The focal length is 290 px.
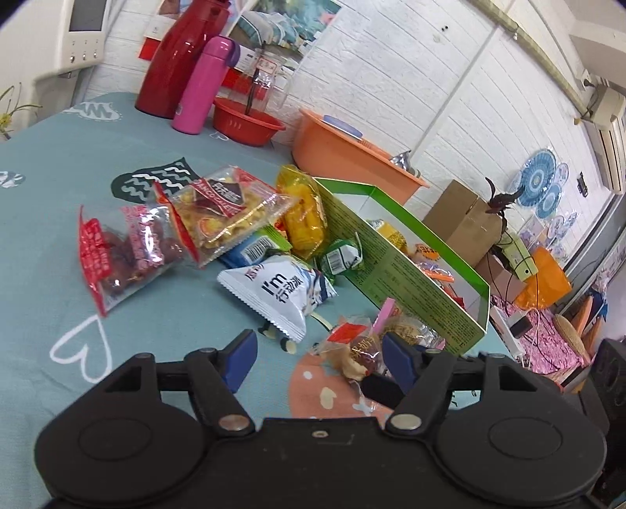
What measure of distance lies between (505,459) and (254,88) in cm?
70.3

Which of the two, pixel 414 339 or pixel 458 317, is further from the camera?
pixel 458 317

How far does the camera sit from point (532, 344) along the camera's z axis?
2.844 feet

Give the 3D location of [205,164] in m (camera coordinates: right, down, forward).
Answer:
(-0.175, -0.158, 0.396)

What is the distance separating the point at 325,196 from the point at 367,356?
0.657ft

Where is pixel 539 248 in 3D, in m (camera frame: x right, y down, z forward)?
(1.136, -0.107, 1.198)

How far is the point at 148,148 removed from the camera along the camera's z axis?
0.348 metres

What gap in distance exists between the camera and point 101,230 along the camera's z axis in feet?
0.511

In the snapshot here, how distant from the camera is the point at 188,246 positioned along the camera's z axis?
0.635 ft

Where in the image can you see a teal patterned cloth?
[59,235]

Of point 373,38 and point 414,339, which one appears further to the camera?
point 373,38

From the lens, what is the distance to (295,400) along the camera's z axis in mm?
187

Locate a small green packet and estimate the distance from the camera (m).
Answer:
(340,257), 0.300 m

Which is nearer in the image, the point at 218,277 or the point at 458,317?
the point at 218,277

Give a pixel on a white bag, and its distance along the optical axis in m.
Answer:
[278,296], 0.216 m

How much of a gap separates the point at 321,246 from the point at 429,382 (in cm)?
24.2

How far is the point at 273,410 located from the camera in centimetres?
17.2

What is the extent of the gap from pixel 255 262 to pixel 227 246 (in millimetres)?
35

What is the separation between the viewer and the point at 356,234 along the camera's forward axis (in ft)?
1.067

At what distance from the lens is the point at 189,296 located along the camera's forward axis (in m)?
0.206

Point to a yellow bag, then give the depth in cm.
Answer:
(303,213), 30.4 cm
